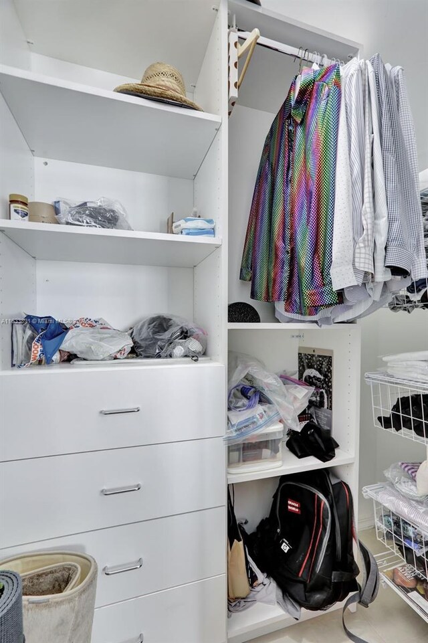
the hanging clothes at (296, 199) span: 724 millimetres.
more distant of the straw hat at (160, 86) / the plastic bag at (263, 385): The plastic bag.
the black backpack at (313, 543) long side: 607 millimetres.
breadth of the black backpack at (313, 543): 353 millimetres.
